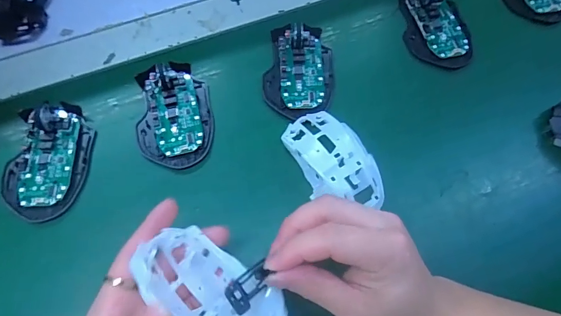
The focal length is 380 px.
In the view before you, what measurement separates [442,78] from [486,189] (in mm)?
132

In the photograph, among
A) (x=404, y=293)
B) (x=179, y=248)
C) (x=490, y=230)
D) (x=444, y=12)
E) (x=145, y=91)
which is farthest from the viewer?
(x=444, y=12)

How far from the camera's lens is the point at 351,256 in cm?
23.1

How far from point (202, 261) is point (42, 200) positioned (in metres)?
0.179

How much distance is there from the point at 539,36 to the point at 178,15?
1.435 ft

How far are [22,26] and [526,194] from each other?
55.8 centimetres

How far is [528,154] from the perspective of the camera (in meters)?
0.385

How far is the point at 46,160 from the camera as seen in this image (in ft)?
1.172

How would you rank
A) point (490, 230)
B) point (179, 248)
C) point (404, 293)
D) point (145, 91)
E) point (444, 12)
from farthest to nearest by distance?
point (444, 12) > point (145, 91) > point (490, 230) > point (179, 248) > point (404, 293)

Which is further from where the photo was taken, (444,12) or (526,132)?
(444,12)

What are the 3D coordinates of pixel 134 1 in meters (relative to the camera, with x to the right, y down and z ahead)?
(-0.173, -0.185, 0.446)

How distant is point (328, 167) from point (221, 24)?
0.722 feet

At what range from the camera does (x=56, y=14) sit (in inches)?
16.90

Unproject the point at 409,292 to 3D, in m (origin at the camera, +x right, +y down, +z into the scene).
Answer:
(0.082, 0.085, 0.238)

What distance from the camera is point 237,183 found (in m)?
0.400

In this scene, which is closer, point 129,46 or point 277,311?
point 277,311

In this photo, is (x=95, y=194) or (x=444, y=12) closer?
(x=95, y=194)

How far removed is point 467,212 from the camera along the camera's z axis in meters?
0.351

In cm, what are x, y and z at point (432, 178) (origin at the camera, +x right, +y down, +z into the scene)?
(15.1, 2.0, 37.3)

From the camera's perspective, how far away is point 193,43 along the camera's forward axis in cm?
42.4

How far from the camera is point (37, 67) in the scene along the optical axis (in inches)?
16.07

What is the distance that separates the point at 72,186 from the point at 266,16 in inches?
10.94

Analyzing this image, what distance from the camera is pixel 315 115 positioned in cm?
38.0
